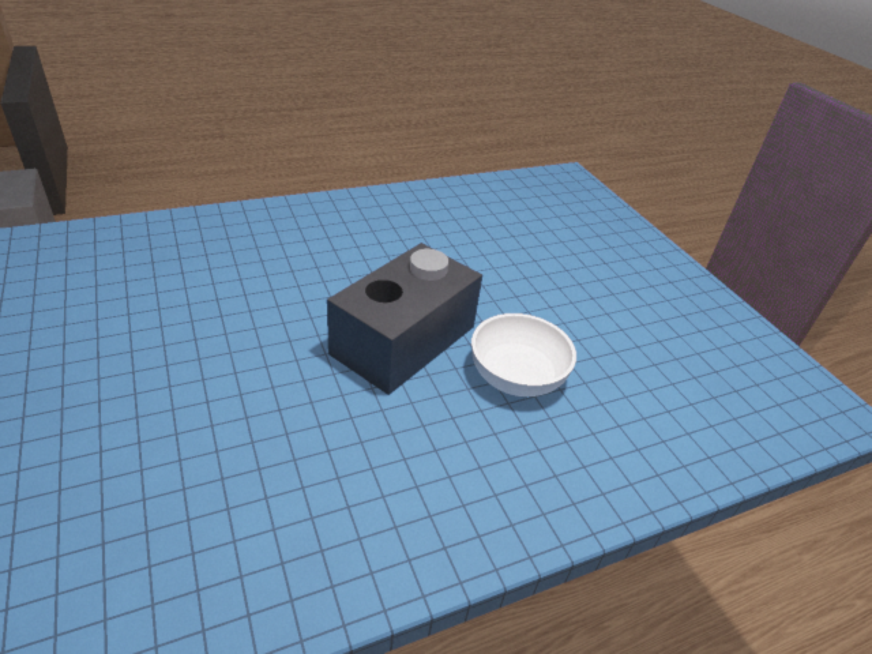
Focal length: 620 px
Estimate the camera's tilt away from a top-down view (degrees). 50°
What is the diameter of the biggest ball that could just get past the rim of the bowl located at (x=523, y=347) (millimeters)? 92 millimeters
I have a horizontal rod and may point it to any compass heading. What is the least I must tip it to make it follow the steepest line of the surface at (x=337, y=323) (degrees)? 90°
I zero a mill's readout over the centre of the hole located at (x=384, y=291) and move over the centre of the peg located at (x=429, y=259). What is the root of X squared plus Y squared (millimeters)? 57 millimeters
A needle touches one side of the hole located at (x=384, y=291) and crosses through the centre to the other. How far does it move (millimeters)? 35 millimeters
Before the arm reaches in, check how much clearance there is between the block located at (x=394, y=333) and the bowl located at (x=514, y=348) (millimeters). 22 millimeters
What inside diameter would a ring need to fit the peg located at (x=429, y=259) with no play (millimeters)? 37 millimeters
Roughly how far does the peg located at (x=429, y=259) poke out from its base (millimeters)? 11 millimeters
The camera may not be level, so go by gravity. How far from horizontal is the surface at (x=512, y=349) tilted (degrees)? 3°
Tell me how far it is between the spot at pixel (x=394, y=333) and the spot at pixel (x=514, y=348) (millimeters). 146 millimeters
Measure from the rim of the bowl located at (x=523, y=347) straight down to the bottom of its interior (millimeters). 27 millimeters
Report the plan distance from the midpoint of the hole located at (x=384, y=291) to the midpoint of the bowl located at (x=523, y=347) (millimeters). 136 millimeters
